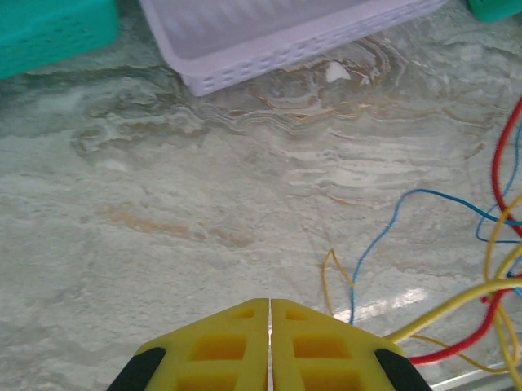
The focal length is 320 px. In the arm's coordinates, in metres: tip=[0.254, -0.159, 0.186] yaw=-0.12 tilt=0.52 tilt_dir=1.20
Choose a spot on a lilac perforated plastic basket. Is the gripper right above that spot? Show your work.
Lilac perforated plastic basket: pixel (196, 49)
Spot straight below the gripper: (240, 250)
Offset right in the picture ≈ -0.037 m
Offset up in the picture ≈ 0.165 m
Picture right, in the arm's axes = (cos(yaw), sin(yaw)) = (cos(-0.12), sin(-0.12)) = (0.993, -0.120)
Picture up, in the arm's axes = (-sin(yaw), cos(yaw)) = (0.120, 0.993)
Move = offset right · picture right + offset up · picture up = -0.037 · (0.993, -0.120) + 0.165 · (0.120, 0.993) = (-0.017, 0.168) m
New position = tip + move = (0.254, -0.159) + (-0.017, 0.168) = (0.237, 0.009) m
Length of the move = √((-0.017)² + 0.168²) = 0.169 m
Lined up (within 0.02 m)? 0.169 ≥ 0.02, so no
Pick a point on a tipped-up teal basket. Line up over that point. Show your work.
Tipped-up teal basket: pixel (62, 40)
Spot straight below the gripper: (240, 250)
Offset right in the picture ≈ -0.120 m
Offset up in the picture ≈ 0.144 m
Picture right, in the arm's axes = (cos(yaw), sin(yaw)) = (cos(-0.12), sin(-0.12)) = (0.993, -0.120)
Picture up, in the arm's axes = (-sin(yaw), cos(yaw)) = (0.120, 0.993)
Move = offset right · picture right + offset up · picture up = -0.120 · (0.993, -0.120) + 0.144 · (0.120, 0.993) = (-0.102, 0.157) m
New position = tip + move = (0.254, -0.159) + (-0.102, 0.157) = (0.152, -0.002) m
Length of the move = √((-0.102)² + 0.157²) = 0.187 m
Lined up before the move (within 0.02 m)? 0.187 ≥ 0.02, so no
